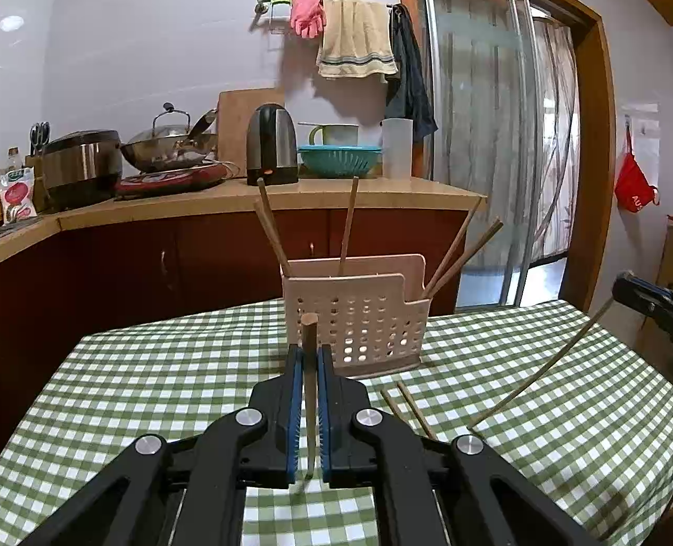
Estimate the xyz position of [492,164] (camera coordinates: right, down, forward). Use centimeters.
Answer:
(88.8, -60.8, 159.0)

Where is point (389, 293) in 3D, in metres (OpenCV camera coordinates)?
(0.062, 0.024, 0.369)

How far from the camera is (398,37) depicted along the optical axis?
0.997m

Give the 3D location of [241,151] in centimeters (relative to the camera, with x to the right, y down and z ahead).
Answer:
(-34.9, -45.8, 110.4)

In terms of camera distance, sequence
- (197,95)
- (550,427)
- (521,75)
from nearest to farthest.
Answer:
(550,427), (197,95), (521,75)

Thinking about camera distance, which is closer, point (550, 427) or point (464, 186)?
point (550, 427)

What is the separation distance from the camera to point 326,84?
3.665 ft

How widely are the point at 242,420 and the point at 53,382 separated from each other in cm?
48.7

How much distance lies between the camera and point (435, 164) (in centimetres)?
141.8

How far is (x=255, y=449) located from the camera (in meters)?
0.065

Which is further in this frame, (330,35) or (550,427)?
(330,35)

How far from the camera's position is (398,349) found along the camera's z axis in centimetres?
40.8

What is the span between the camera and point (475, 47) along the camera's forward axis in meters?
1.336

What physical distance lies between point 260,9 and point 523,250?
181.0cm

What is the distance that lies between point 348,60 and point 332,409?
4.118 ft

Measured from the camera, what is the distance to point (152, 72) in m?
0.967

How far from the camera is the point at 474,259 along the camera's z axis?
1.762 m

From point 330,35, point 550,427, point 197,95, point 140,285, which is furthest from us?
point 197,95

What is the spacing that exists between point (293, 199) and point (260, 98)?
2.172 ft

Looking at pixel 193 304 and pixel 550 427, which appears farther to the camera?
pixel 193 304

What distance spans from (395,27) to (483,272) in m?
1.400

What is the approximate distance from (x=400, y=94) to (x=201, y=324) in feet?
3.518

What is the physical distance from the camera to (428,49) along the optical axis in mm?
1187
